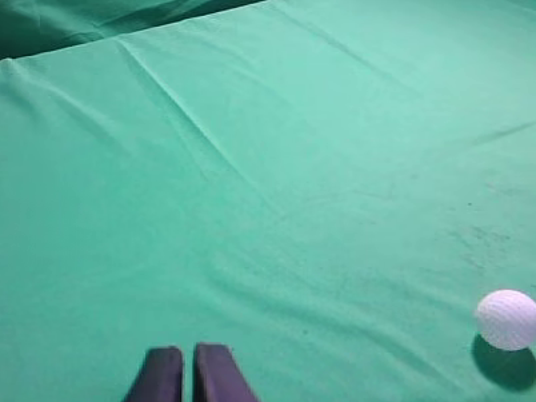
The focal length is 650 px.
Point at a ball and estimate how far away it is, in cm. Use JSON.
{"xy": [508, 315], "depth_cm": 41.9}
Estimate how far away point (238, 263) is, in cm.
50.6
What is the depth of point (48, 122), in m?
0.65
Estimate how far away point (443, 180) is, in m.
0.58
